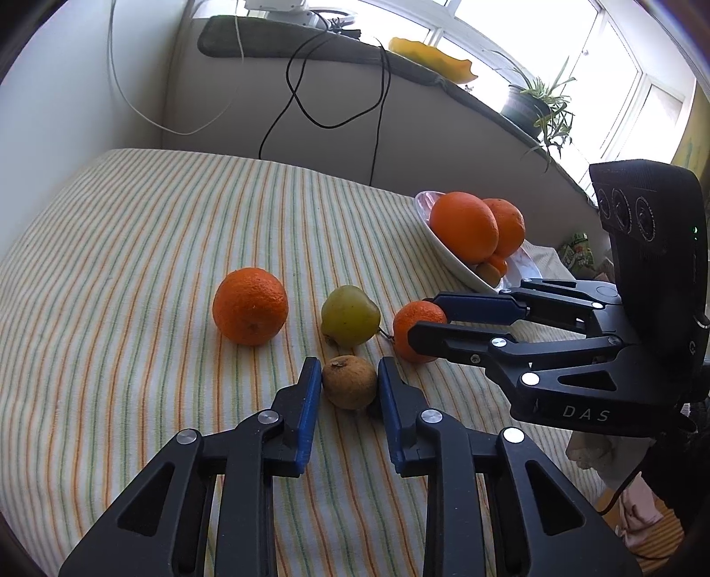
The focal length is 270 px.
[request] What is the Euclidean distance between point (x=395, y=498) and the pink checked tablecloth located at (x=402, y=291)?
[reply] I don't see the pink checked tablecloth anywhere in the frame.
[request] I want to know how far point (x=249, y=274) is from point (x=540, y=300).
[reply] Close to 16.4 centimeters.
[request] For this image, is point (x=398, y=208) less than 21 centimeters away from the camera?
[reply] No.
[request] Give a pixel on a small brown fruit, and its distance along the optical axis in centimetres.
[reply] (x=349, y=387), 11.3 centimeters
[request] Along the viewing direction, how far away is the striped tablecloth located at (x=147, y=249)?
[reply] Roughly 14.6 centimeters.
